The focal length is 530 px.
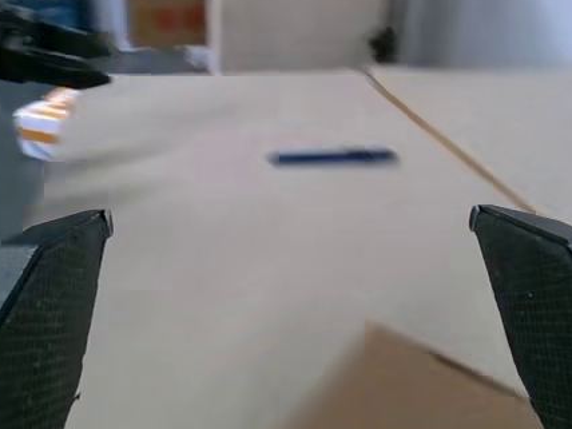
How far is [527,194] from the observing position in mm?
472

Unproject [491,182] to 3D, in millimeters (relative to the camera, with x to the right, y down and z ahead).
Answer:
(191, -30, 492)

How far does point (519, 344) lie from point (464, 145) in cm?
51.2

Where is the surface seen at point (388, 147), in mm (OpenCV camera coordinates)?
(107, -71, 554)

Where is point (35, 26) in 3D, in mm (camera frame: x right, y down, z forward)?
(-216, -162, 435)

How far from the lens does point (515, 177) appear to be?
1.646 feet

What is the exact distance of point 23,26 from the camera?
42.4 cm

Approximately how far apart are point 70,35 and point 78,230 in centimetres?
43.9

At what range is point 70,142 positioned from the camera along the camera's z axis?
538 mm

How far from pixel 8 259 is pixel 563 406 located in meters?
0.080

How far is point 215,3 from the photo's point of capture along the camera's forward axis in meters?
1.037

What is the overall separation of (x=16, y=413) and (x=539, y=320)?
2.91 inches

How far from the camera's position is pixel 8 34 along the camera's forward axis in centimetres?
41.6

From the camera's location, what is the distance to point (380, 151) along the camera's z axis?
538 millimetres

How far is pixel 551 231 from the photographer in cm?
8.0

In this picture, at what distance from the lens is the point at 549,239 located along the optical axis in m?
0.080
